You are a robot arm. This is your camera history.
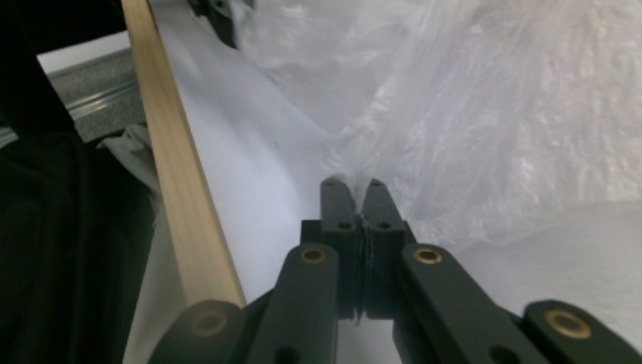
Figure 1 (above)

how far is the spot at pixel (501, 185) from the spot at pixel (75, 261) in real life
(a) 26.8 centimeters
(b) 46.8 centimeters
a
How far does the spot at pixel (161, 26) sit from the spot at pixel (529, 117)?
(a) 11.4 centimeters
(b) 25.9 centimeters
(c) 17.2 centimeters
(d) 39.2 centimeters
b
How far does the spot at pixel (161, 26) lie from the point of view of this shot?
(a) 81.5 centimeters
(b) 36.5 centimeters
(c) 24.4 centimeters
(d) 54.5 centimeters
c
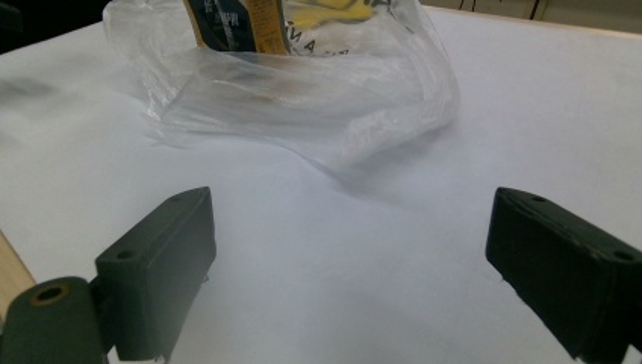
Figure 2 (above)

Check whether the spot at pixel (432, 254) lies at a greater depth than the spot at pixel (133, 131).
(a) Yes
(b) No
b
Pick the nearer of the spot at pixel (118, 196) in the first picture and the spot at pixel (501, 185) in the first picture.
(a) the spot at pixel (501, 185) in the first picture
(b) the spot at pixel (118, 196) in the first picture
a
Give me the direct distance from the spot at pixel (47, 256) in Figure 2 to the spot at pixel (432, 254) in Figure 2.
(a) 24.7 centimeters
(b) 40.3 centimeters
a
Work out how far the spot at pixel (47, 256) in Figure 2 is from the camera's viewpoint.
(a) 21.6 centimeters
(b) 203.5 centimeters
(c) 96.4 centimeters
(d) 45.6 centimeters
a
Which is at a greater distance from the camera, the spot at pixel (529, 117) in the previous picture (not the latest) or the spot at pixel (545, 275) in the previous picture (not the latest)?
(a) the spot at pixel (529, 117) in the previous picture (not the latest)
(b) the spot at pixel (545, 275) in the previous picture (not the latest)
a
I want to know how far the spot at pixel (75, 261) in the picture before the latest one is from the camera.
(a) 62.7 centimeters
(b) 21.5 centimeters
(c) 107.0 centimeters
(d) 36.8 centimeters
b
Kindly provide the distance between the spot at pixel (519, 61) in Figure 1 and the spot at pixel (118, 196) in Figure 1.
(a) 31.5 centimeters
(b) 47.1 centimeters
a
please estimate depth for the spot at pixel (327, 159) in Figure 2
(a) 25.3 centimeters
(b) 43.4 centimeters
a
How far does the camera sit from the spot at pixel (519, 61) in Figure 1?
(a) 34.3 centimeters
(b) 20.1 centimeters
b
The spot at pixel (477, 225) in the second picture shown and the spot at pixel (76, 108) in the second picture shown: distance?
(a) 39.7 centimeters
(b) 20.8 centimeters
a
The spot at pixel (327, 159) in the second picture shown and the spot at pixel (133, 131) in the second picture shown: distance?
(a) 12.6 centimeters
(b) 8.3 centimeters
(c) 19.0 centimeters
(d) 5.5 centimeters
c
